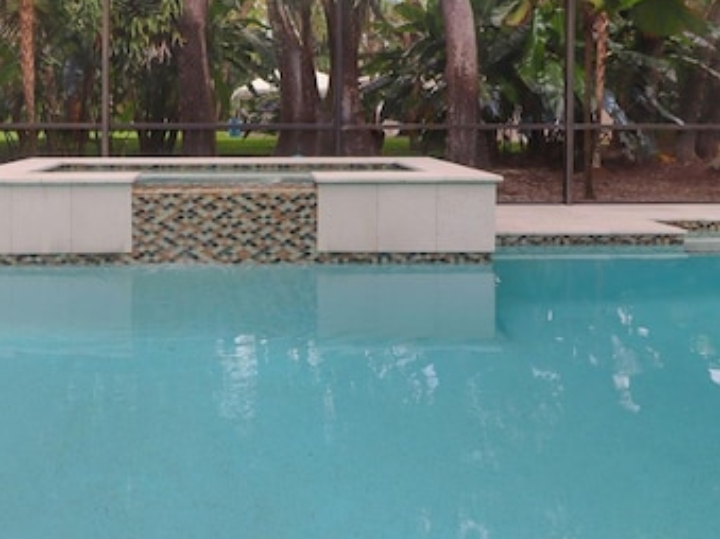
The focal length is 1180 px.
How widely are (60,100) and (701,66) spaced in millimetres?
7493

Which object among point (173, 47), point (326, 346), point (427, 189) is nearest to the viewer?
point (326, 346)

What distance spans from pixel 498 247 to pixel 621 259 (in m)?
0.91

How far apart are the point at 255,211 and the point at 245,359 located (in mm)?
3123

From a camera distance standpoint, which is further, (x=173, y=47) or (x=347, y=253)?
(x=173, y=47)

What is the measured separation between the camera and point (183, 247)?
7741 millimetres

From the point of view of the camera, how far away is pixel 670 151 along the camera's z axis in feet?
51.8

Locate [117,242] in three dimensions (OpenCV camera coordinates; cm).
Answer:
(-158, -17, 758)

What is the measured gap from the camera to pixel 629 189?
582 inches

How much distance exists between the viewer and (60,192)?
7466mm

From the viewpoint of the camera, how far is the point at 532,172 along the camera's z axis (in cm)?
1473

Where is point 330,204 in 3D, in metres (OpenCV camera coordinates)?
(-0.20, -0.42, 7.69)

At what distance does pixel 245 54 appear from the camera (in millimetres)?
14798

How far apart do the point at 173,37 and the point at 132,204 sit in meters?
5.87

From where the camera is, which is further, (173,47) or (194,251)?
(173,47)

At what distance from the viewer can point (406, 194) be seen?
7.69 meters

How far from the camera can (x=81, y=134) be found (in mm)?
13292

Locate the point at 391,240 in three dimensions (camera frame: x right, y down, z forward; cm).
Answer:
(20, -19, 775)

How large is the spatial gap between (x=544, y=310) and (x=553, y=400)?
6.72 feet

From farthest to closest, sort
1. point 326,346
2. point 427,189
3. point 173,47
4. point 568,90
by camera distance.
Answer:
point 173,47 → point 568,90 → point 427,189 → point 326,346

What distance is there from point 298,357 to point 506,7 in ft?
30.0

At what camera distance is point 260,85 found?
67.0 feet

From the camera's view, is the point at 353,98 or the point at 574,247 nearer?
the point at 574,247
